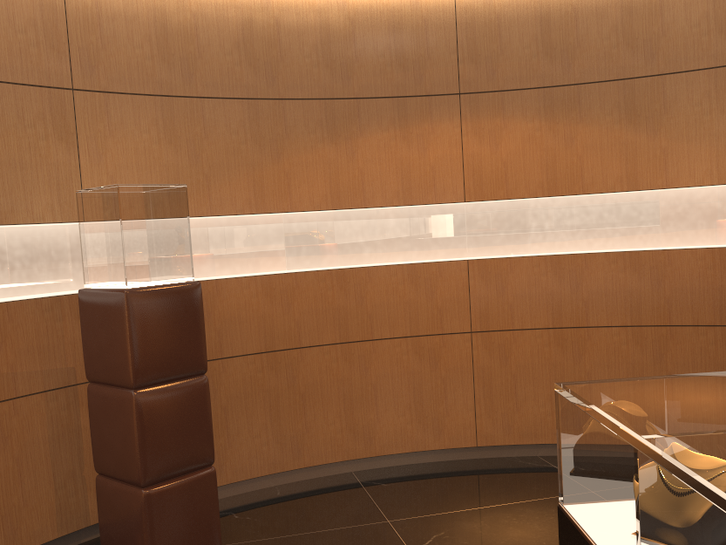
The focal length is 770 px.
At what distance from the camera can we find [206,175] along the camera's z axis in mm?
4907

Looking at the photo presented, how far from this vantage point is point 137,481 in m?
3.73

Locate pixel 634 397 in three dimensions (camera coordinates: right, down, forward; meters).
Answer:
(0.74, 0.34, 2.09)

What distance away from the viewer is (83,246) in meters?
3.93

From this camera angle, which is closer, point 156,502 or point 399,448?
point 156,502

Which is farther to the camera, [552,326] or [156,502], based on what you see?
[552,326]

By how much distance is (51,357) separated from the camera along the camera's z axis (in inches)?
167

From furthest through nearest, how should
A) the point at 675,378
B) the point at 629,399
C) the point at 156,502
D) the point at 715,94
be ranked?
the point at 715,94
the point at 156,502
the point at 675,378
the point at 629,399

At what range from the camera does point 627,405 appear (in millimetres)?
2004

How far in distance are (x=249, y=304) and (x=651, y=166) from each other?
2.83 metres

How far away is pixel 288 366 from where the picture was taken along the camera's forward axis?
5.21 meters

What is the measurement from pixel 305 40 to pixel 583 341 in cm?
280

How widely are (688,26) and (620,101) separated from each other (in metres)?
0.61

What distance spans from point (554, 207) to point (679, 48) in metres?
1.27

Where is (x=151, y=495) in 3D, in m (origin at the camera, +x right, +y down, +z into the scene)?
(-1.03, 1.09, 3.73)

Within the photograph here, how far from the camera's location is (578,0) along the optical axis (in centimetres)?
527

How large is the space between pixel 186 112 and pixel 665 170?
3.14 m

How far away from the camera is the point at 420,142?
539 cm

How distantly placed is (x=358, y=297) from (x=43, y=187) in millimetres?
2160

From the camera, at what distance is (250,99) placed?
16.6 feet

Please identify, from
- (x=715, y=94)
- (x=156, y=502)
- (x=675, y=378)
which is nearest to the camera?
(x=675, y=378)

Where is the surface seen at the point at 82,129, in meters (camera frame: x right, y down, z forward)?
(-1.60, -0.81, 4.40)
